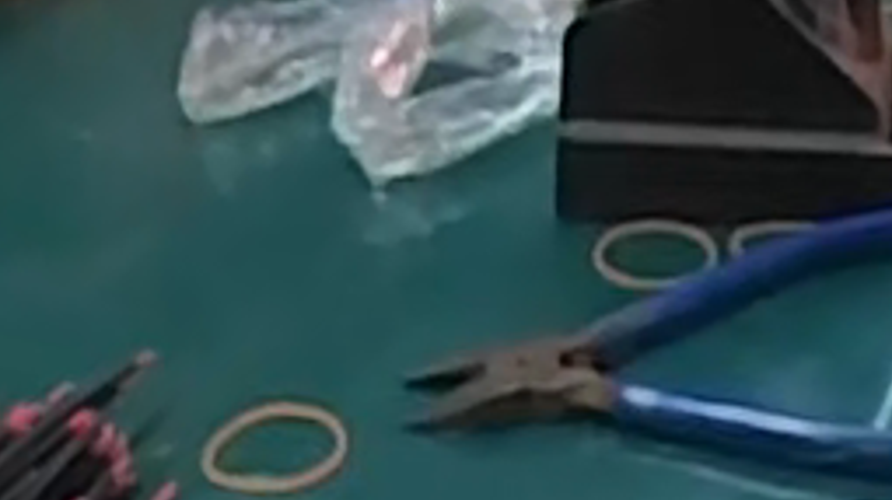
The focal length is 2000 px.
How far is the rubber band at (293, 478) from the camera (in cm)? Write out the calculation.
Opposite edges: (201, 449), (350, 449)
True span ≈ 3.5 cm
Span in the image = 350 − 201 = 149 px
Distance = focal length × true span ÷ span in the image = 2000 × 3.5 ÷ 149 = 47.0 cm
